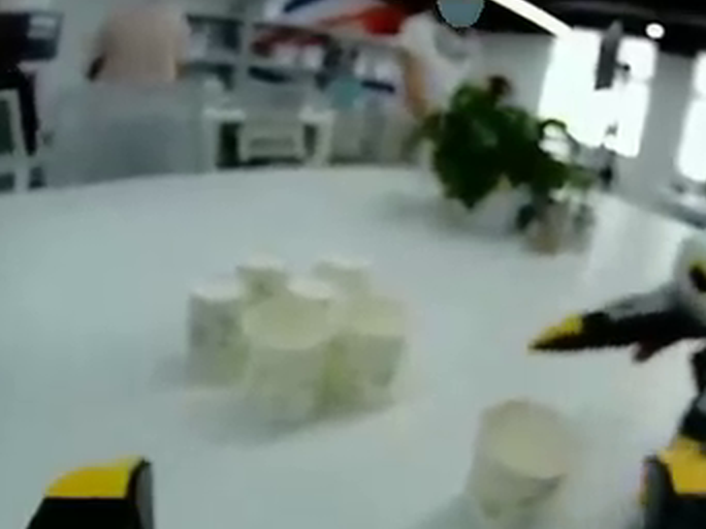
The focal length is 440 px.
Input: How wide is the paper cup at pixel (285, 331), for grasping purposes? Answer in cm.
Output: 5.9
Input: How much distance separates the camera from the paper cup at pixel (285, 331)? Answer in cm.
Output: 32.5
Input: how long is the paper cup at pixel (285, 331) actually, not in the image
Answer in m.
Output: 0.103
